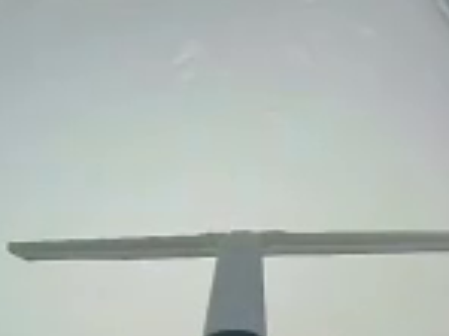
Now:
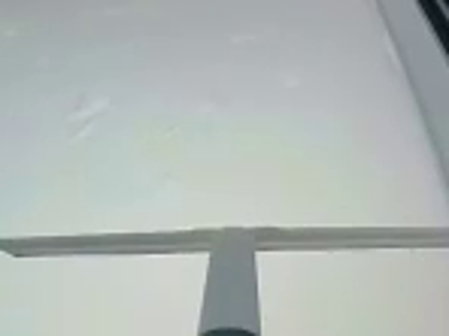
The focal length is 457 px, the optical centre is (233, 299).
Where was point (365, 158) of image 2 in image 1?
[442, 109]
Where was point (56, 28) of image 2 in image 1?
out of view
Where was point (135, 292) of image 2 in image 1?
[262, 227]
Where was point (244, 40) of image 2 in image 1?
[307, 5]
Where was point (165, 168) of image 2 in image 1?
[264, 117]
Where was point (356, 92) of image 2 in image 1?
[421, 51]
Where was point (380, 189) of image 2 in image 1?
out of view
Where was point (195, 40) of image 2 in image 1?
[261, 5]
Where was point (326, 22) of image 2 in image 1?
out of view
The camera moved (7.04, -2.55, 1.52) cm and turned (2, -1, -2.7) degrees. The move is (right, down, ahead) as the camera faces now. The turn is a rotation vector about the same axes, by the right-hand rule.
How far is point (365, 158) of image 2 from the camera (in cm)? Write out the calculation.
Same point in image 1: (442, 109)
Lens distortion: too large to triangulate
Estimated depth ≈ 26.7 cm
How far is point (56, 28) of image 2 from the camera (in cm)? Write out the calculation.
Same point in image 1: out of view, so can't triangulate
Estimated depth ≈ 36.1 cm
